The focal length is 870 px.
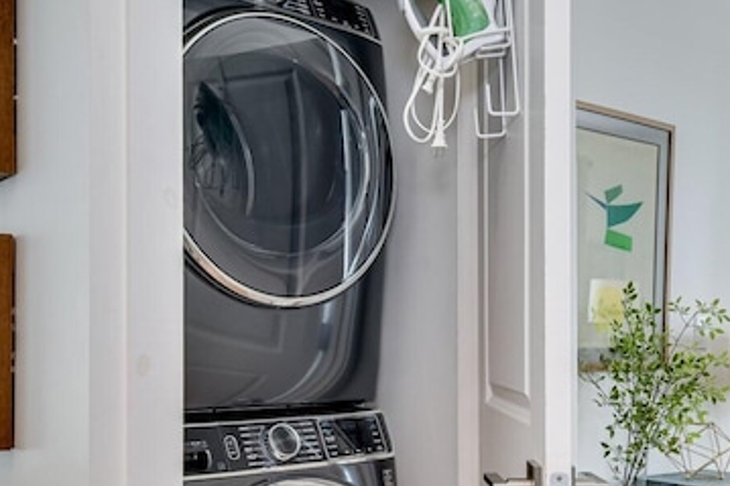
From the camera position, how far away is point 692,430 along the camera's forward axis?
9.28 feet

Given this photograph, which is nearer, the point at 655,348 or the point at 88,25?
the point at 88,25

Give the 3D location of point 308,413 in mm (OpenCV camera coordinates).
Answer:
(-122, 367, 1862)

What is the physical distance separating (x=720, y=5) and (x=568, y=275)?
2.08 metres

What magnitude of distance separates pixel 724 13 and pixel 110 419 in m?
2.61

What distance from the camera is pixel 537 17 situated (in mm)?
1439

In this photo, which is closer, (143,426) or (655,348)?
(143,426)

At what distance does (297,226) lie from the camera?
1.81 meters

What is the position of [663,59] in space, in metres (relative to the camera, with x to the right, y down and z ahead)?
(0.97, -0.59, 2.83)

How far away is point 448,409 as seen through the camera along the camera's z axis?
1.91 m

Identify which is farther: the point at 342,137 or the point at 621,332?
the point at 621,332

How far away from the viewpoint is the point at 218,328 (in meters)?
1.69

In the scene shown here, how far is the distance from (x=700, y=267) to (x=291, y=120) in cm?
170

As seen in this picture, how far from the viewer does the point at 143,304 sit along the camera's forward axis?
1369 mm

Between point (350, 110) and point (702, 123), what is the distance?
1.57 metres

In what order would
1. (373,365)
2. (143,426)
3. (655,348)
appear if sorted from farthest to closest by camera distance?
(655,348) → (373,365) → (143,426)

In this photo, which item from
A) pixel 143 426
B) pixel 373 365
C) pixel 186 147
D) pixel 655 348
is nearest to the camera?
pixel 143 426

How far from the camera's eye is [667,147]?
2.79 m

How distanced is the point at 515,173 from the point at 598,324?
113 cm

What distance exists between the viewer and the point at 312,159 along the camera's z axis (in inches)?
72.9

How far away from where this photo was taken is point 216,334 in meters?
1.69

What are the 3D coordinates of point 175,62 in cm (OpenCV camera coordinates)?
(-30, -29, 144)

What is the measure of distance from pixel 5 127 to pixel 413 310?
0.93 metres
